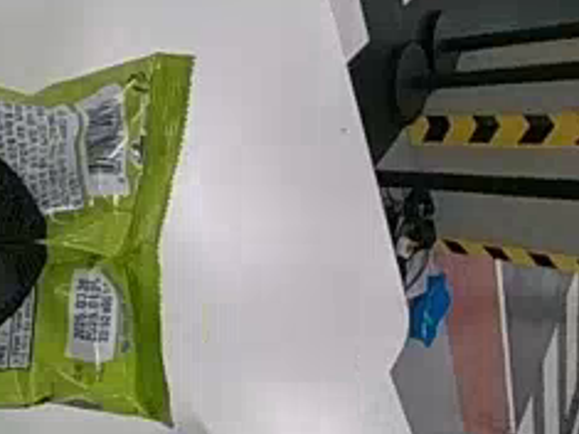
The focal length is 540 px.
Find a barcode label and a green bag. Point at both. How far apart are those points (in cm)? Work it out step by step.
Barcode label: at (102, 107), depth ≈ 25.1 cm
Green bag: at (87, 136), depth ≈ 24.9 cm
Offset across the image ≈ 1.6 cm
Depth offset = 25.1 - 24.9 = 0.2 cm
Distance = sqrt(offset across the image^2 + depth offset^2) = sqrt(1.6^2 + 0.2^2) = 1.6 cm
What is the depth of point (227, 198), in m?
0.399
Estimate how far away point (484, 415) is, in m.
3.949
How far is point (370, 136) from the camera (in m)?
2.101
